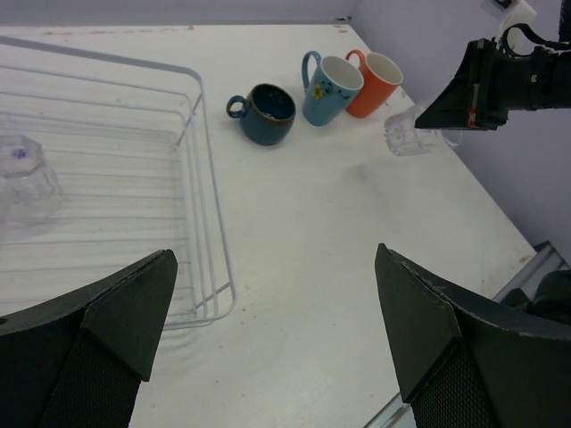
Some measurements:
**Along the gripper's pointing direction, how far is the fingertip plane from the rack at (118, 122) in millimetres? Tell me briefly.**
Something like 337 millimetres.

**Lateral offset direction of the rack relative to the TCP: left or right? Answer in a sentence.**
That's left.

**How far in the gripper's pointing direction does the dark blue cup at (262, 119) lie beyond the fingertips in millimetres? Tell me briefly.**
Something like 368 millimetres.

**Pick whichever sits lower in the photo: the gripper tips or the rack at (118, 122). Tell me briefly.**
In the photo, the gripper tips appear lower than the rack at (118, 122).

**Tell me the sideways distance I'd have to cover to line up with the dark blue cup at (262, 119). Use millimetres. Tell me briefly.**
About 31 millimetres to the left.

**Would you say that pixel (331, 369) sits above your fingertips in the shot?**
No.

